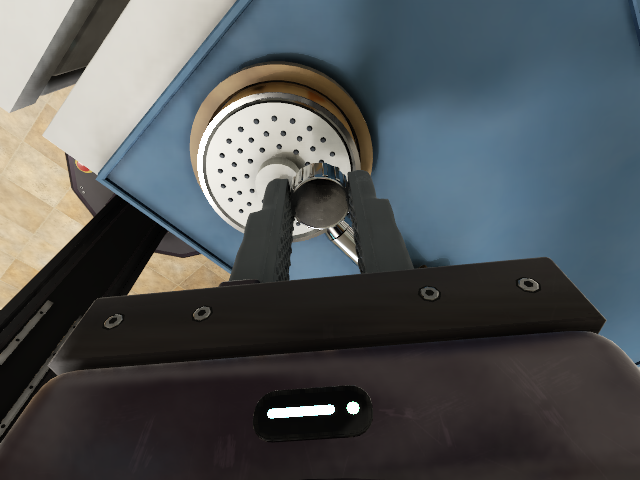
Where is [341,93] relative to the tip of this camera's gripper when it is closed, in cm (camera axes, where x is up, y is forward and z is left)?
(6.3, 3.1, -1.3)

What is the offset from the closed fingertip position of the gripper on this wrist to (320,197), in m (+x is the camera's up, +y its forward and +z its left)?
(-0.004, -0.012, 0.000)

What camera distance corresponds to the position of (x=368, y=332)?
65 millimetres

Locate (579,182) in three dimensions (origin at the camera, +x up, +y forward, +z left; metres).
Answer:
(0.043, 0.245, -0.193)

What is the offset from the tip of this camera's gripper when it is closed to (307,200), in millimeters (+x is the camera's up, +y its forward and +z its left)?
(-5, -11, 6)

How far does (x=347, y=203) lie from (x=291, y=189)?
1.05 inches

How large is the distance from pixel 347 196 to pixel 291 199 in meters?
0.03

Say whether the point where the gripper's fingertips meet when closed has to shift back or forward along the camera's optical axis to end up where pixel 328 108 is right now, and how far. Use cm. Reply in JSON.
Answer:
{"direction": "forward", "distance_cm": 2.2}

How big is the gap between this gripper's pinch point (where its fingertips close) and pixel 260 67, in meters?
0.08

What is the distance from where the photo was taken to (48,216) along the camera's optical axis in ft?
4.25

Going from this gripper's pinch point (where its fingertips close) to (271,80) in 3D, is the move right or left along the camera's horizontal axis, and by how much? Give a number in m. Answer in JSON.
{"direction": "left", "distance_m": 0.028}

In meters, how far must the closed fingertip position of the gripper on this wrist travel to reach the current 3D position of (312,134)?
0.05

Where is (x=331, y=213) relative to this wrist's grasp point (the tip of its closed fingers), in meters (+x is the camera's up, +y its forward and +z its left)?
(-0.011, -0.007, -0.005)

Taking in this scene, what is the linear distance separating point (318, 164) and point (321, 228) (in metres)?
0.03

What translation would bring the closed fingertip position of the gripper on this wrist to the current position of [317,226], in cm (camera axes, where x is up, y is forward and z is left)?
(-1.7, -0.2, 0.1)

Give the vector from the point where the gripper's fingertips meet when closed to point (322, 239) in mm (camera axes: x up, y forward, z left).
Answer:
(-23, 108, -2)

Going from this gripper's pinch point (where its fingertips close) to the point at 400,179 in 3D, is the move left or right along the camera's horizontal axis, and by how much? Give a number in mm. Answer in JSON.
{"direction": "right", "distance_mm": 59}

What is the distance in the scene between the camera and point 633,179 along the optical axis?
24.4 cm

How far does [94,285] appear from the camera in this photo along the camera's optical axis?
2.312 ft

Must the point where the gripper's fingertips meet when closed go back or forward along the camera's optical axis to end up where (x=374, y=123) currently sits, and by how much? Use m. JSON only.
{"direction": "forward", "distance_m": 0.054}
